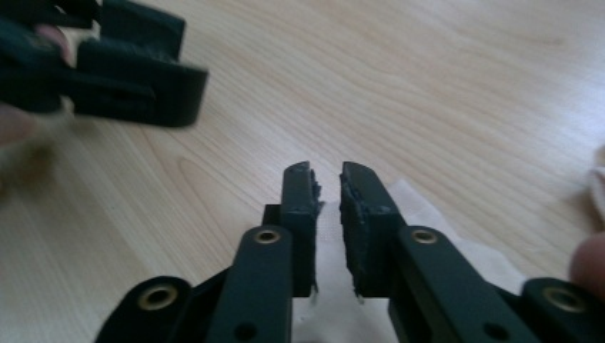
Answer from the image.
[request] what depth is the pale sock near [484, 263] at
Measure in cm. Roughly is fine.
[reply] Around 13 cm.
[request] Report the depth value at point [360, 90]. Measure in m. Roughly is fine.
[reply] It's roughly 0.19 m from the lens.
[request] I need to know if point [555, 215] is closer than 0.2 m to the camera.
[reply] yes
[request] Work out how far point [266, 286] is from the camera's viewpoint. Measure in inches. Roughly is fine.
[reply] About 2 in.
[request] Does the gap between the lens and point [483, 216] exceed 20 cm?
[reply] no
